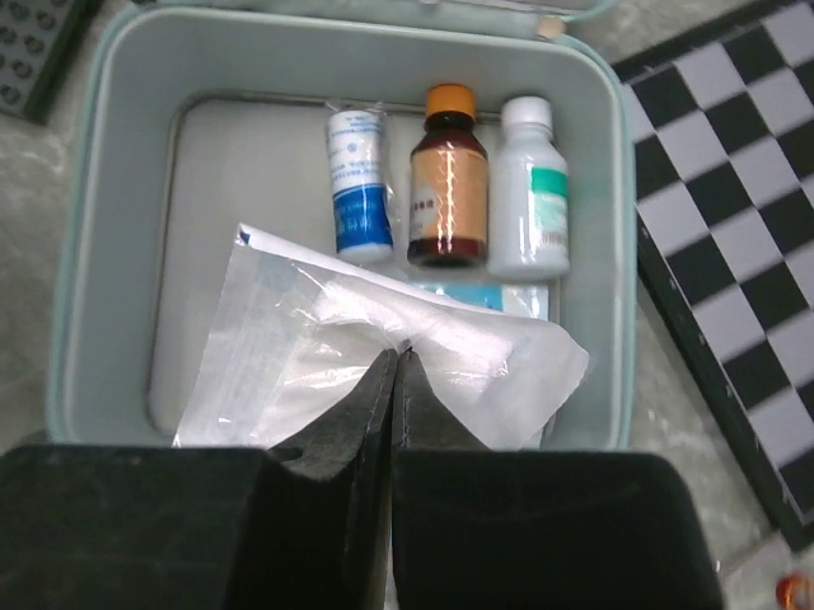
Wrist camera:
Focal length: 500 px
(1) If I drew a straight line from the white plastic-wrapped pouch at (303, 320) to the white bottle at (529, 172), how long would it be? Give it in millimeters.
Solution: 172 mm
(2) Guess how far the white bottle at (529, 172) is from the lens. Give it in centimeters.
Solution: 27.1 cm
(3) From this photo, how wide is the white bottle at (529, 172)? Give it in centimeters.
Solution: 4.1 cm
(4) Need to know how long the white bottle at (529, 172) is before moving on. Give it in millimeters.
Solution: 105 mm
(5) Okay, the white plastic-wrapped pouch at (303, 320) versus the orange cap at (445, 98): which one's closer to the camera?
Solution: The white plastic-wrapped pouch
